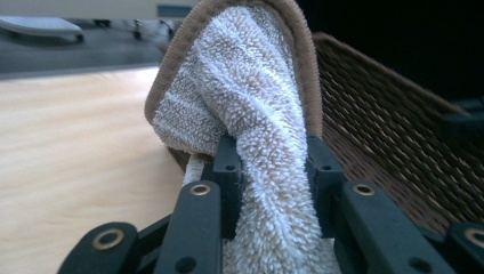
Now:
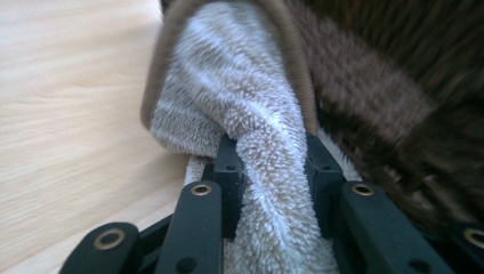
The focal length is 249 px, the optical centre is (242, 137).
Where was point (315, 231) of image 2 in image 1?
moved
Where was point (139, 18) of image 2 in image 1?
[145, 138]
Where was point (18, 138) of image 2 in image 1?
[49, 258]
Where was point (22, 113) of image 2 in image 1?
[51, 233]
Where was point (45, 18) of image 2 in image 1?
[70, 138]
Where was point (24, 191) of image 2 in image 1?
out of view
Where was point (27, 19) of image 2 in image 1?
[56, 140]
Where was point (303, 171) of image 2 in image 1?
moved
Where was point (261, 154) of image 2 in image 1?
moved
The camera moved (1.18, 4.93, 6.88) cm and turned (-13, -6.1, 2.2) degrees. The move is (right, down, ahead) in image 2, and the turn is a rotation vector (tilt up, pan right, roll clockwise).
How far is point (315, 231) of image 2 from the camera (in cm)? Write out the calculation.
Same point in image 1: it moved, so can't triangulate
Estimated depth ≈ 7.5 cm
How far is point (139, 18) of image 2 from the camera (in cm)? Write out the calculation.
Same point in image 1: (145, 138)
Lens distortion: small
Without the rotation = (145, 138) rotated by (13, 6.1, -2.2) degrees = (172, 85)
Disparity in y = 85 - 18 = 67 px
Pixels from centre = 85 - 137 = -52 px
Depth = (focal length · move down - pixels from centre · move ahead) / disparity = (249 · 4.93 - (-52) · 6.88) / 67 = (1227.57 - (-357.76)) / 67 = 1585.33 / 67 = 23.7 cm
